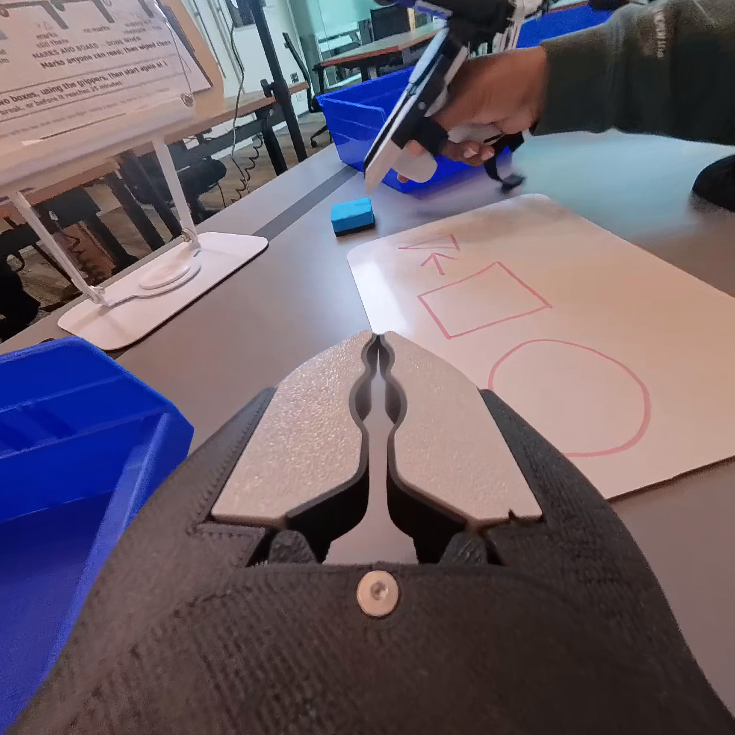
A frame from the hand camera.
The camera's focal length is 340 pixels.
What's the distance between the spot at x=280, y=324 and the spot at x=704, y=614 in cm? 30.8
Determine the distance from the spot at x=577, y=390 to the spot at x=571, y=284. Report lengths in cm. 10.7
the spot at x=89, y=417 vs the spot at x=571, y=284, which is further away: spot at x=571, y=284
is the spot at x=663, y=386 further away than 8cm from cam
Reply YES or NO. YES
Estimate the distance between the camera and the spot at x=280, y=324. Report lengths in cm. 31.7
